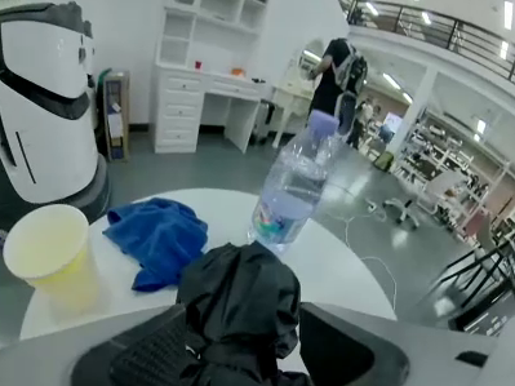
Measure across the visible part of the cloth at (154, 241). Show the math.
Actual size ≈ 9.5 cm
Edge pixels: (129, 254), (198, 219)
Size in pixels = √((198 − 129)² + (254 − 219)²) = 77 px
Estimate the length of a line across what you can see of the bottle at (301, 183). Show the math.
Actual size ≈ 6.1 cm
Edge pixels: (271, 170), (321, 192)
Size in pixels = √((321 − 271)² + (192 − 170)²) = 55 px
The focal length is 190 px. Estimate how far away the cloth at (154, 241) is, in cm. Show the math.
Distance = focal length × actual size ÷ size in pixels = 190 × 9.5 ÷ 77 = 23.4 cm
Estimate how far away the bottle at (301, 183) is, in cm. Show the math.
Distance = focal length × actual size ÷ size in pixels = 190 × 6.1 ÷ 55 = 21.1 cm
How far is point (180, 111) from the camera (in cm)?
152.9
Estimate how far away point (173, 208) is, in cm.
25.4
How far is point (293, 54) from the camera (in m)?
2.091
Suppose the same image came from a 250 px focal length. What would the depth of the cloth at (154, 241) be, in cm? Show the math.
Distance = focal length × actual size ÷ size in pixels = 250 × 9.5 ÷ 77 = 30.8 cm
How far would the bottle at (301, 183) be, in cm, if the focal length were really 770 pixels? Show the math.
Distance = focal length × actual size ÷ size in pixels = 770 × 6.1 ÷ 55 = 85.4 cm
